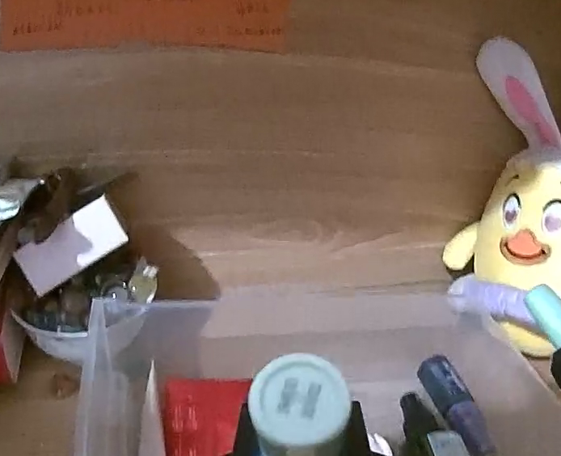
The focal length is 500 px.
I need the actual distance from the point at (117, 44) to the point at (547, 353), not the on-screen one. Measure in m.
0.415 m

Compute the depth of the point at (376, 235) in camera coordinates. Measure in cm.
45.3 cm

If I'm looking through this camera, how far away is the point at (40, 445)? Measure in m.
0.265 m

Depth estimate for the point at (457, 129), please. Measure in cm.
42.5 cm

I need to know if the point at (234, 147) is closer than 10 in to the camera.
No

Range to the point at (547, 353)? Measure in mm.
367 mm

